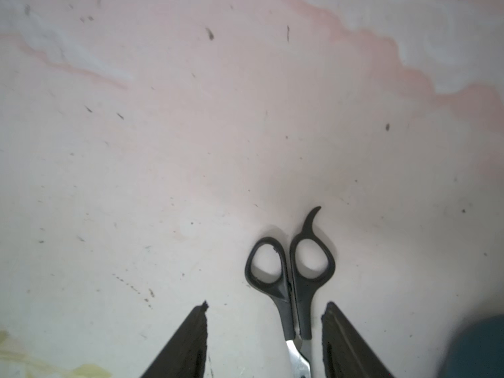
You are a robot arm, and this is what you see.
> Is the scissors right of the gripper or left of it?
right
> How far forward must the end effector still travel before its fingertips come level with the scissors in centimetres?
about 3.6 centimeters
